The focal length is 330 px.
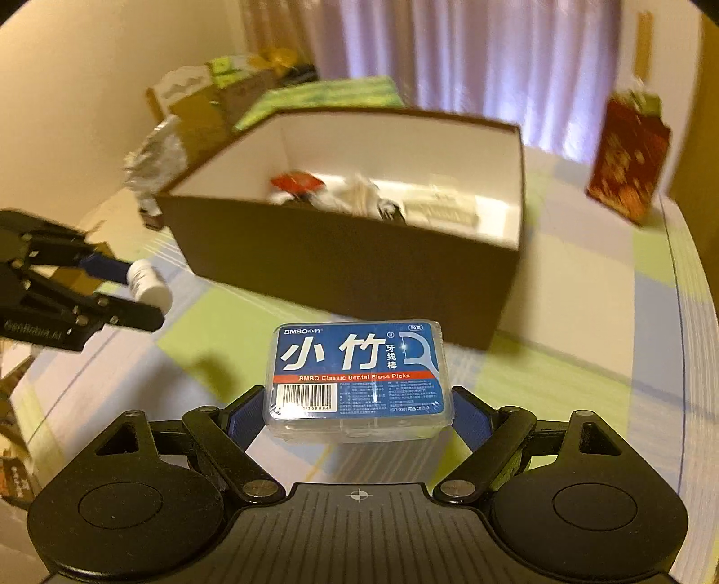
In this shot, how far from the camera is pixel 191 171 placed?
32.0 cm

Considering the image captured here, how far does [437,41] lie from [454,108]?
0.33 meters

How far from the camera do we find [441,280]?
0.23 m

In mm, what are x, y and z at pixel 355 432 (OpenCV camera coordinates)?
(-1, 47, 123)

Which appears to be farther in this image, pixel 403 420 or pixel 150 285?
pixel 150 285

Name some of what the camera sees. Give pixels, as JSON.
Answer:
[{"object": "clear floss box", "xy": [357, 377]}]

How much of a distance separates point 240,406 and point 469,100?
5.065 ft

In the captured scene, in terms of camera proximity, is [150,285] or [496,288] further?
[496,288]

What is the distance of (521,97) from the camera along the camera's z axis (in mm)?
1076

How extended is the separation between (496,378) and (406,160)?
0.31 m

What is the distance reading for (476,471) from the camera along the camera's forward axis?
0.06 meters

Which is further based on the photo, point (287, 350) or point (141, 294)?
point (141, 294)

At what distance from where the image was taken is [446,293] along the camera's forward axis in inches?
9.23

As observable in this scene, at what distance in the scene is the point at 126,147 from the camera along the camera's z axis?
1.23 m

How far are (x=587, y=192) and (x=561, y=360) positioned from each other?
0.32 meters

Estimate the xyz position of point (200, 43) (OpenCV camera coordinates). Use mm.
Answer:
(-860, -1447, 1230)

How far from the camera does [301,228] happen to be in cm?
24.1

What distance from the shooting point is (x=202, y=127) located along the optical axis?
100.0 cm
